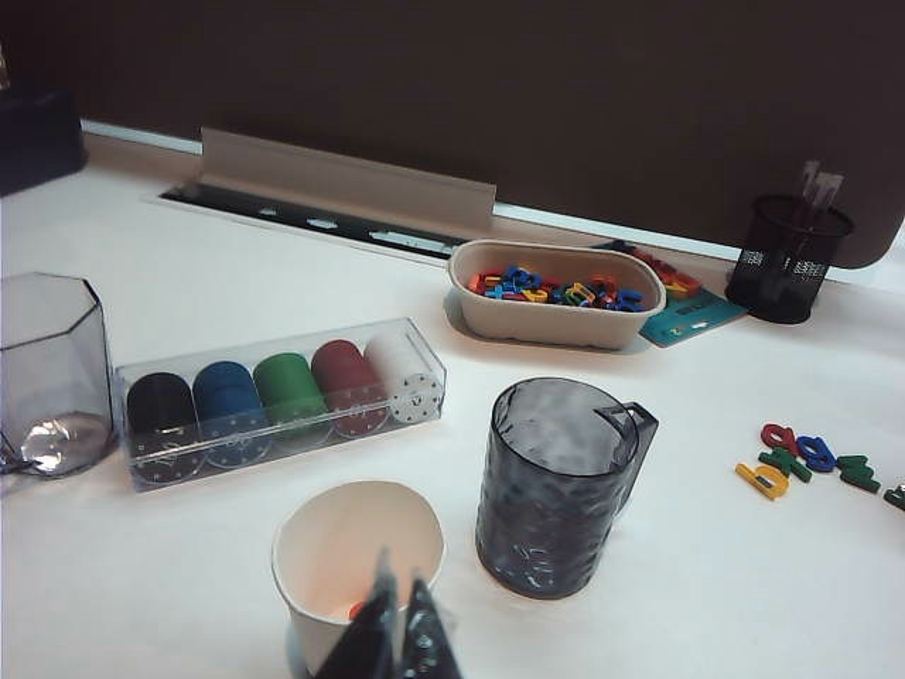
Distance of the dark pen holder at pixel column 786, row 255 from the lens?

~60.6cm

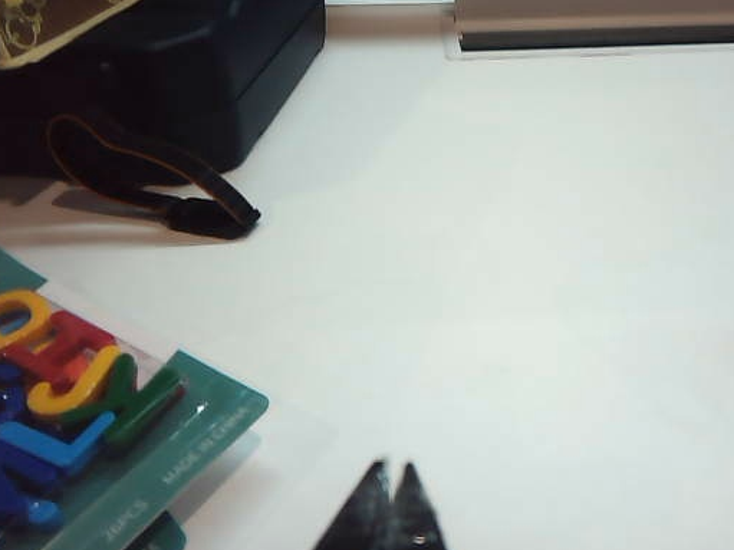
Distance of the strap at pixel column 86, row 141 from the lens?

~36.4cm

